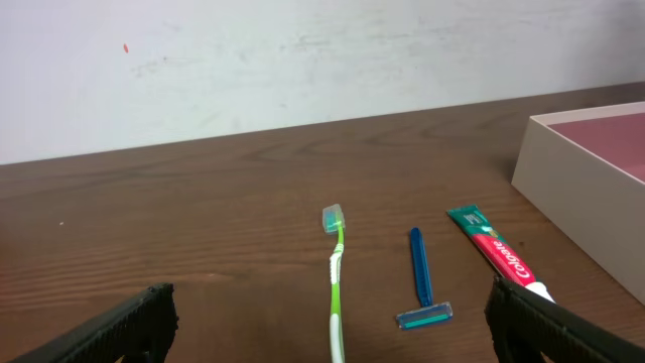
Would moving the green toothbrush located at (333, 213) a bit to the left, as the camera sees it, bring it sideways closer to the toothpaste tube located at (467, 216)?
no
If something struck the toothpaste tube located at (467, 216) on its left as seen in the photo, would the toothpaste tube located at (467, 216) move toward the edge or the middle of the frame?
the edge
